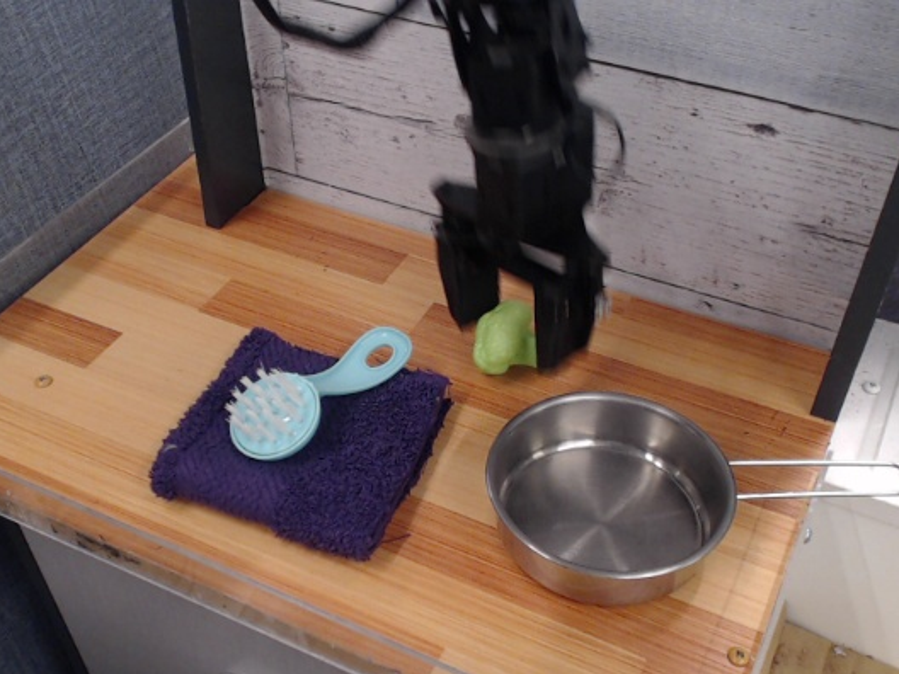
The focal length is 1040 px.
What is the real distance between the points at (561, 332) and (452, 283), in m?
0.07
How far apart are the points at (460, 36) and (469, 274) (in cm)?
12.1
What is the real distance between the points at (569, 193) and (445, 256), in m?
0.07
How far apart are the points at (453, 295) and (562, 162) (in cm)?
9.3
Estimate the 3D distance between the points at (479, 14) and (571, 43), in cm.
4.2
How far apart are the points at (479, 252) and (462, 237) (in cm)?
1.1
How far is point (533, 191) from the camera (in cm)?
42.9
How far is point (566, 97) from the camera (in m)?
0.41
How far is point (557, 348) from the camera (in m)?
0.45
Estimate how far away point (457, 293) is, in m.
0.49
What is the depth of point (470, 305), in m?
0.50
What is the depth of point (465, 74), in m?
0.41
